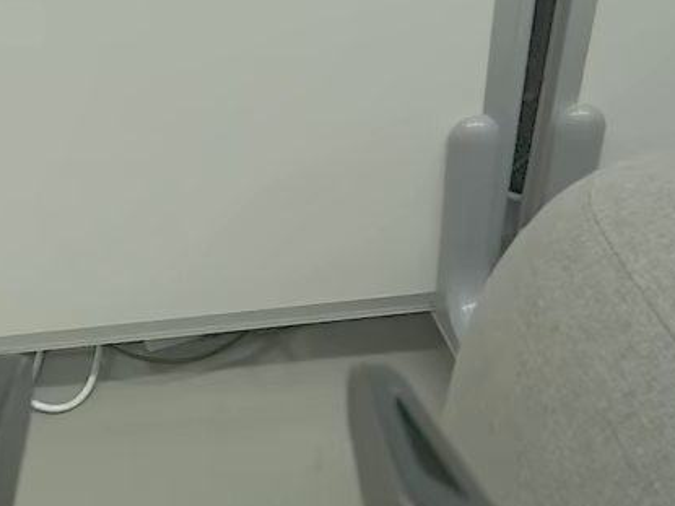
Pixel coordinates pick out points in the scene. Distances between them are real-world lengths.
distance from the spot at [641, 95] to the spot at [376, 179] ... 8.3 in
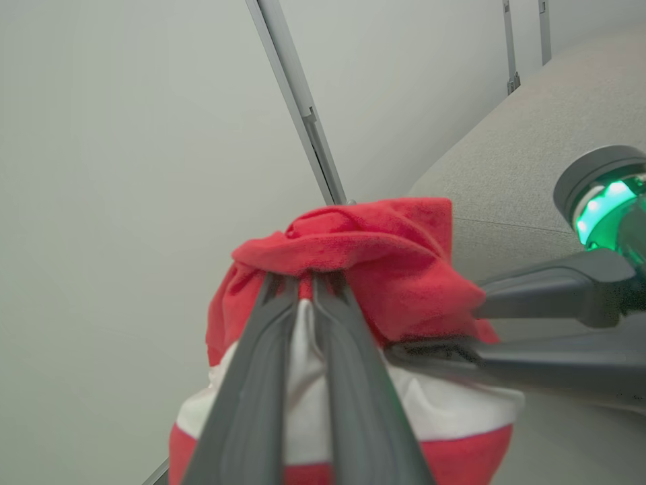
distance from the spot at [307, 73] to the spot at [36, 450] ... 33.5 in
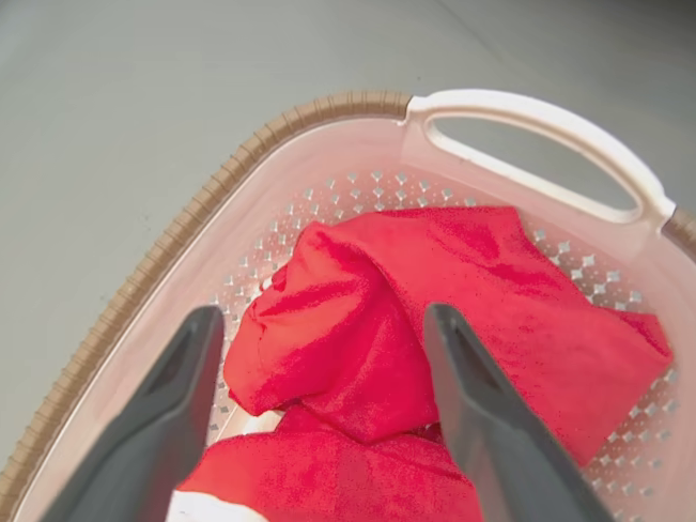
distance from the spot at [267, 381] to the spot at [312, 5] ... 14.4 in
